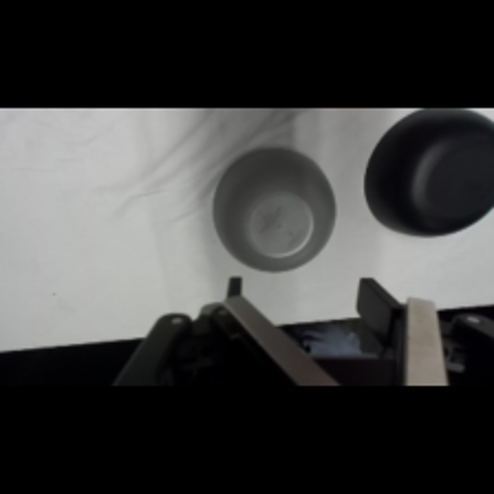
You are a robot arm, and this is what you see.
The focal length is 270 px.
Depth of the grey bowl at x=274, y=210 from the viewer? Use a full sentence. The range from the camera to the grey bowl at x=274, y=210 is 12.7 inches.
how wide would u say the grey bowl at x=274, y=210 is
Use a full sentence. From the image, the width of the grey bowl at x=274, y=210 is estimated at 6.2 inches.
